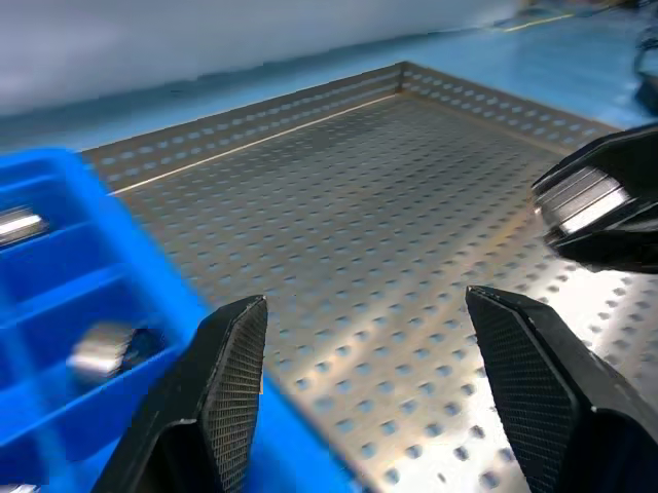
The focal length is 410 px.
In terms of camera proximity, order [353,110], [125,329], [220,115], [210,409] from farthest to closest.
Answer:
[353,110] > [220,115] > [125,329] > [210,409]

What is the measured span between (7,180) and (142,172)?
4.35 inches

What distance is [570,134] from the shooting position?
41.3cm

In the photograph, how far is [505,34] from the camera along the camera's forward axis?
80.2 centimetres

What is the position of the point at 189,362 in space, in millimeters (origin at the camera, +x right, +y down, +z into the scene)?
(-25, 20, 71)

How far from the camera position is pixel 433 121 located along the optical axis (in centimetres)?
46.2

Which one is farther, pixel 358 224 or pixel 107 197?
pixel 358 224

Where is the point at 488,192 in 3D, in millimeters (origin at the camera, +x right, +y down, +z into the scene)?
(140, -52, 351)

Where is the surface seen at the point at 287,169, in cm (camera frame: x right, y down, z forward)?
(-3.9, -7.5, 36.8)

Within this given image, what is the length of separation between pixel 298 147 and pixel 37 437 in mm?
317

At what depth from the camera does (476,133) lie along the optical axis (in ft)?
1.450

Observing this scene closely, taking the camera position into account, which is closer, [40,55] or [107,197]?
[107,197]

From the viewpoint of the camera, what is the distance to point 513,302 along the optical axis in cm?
8.3

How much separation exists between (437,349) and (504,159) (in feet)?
0.833

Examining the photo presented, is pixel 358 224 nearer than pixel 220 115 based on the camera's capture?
Yes

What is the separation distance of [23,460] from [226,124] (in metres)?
0.309

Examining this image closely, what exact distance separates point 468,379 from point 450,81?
392mm

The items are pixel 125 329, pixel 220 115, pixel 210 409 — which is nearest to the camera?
pixel 210 409

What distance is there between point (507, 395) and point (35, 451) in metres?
0.162

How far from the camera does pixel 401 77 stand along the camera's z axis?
1.688 ft

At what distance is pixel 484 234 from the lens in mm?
305

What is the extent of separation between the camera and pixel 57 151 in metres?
0.264

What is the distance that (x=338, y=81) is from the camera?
45.5cm
